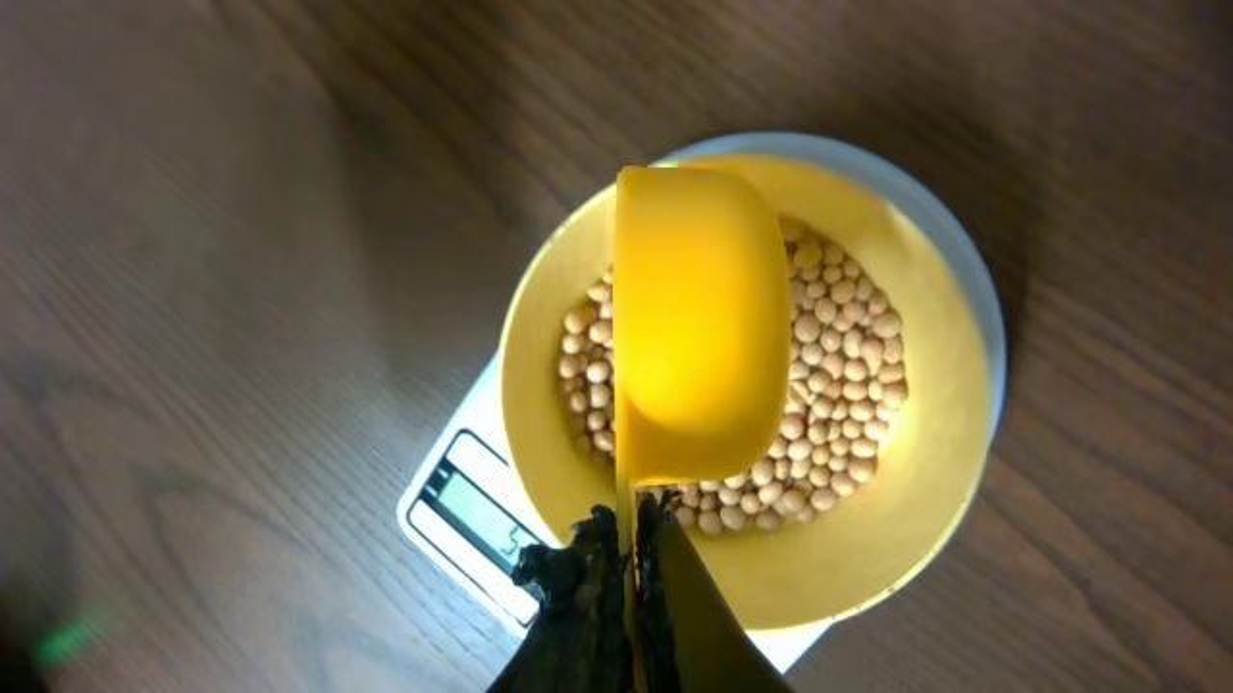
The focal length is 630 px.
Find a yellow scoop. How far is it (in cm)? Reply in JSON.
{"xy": [702, 316], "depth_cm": 10.0}
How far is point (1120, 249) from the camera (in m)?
0.199
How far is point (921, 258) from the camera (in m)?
0.145
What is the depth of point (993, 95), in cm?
20.4
